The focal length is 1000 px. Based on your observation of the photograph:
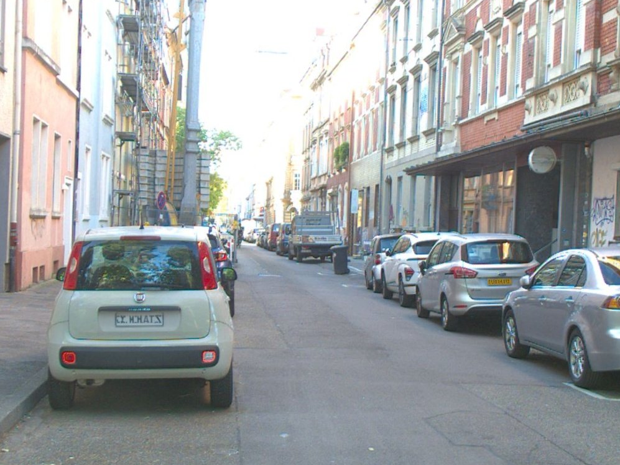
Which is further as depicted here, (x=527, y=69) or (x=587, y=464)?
(x=527, y=69)

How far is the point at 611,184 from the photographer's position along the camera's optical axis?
2045 centimetres

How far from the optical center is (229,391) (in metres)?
8.64

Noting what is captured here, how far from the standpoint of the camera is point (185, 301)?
8436 millimetres

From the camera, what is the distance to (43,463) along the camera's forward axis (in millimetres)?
6724

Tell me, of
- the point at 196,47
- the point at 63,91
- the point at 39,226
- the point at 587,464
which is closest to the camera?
the point at 587,464

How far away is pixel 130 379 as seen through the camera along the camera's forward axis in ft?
27.3

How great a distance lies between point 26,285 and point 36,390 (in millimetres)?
12120

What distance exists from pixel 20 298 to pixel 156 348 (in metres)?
11.7

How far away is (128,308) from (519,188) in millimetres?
18620

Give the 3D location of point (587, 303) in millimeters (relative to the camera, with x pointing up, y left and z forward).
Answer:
(-740, -3047, 11068)

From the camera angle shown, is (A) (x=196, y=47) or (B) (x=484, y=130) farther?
(A) (x=196, y=47)

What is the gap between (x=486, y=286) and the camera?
16.7 m

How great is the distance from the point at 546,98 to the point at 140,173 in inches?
859

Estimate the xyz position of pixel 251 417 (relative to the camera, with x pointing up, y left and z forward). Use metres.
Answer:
(-1.49, 0.49, 8.43)

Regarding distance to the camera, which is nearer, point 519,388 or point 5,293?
point 519,388

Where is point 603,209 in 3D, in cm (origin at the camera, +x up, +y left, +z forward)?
(44, -603, 2078)

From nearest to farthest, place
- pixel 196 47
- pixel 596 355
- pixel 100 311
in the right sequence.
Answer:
pixel 100 311, pixel 596 355, pixel 196 47

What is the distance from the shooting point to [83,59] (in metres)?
29.5

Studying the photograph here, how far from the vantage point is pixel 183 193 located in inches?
1605

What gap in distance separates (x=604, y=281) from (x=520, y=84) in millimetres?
16923

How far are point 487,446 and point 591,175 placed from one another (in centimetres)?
1499

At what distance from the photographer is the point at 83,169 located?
98.6 feet
